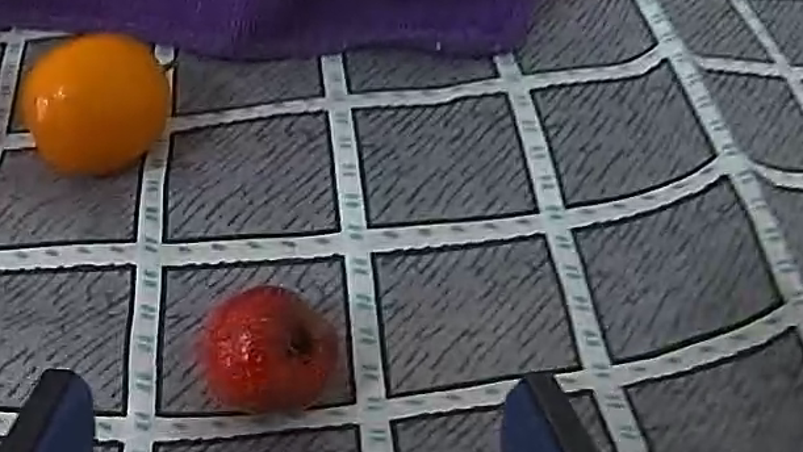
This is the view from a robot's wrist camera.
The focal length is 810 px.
> Which half of the frame is the worse place to drop a tool that must not touch the small red fruit seen at <271, 350>, left or right?
Left
> To push the orange seen at <96, 100> closer to the small red fruit seen at <271, 350>, which way in the camera image should the gripper shove it, left or right?
Right
